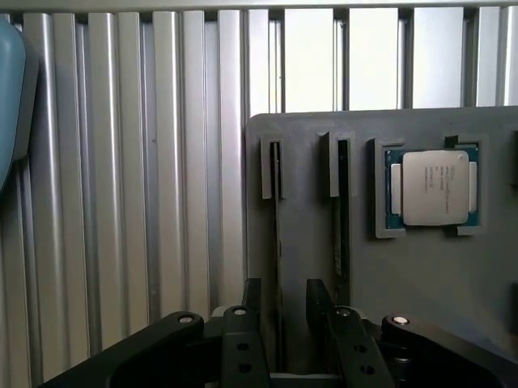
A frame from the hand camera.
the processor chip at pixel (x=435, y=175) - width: 37 mm
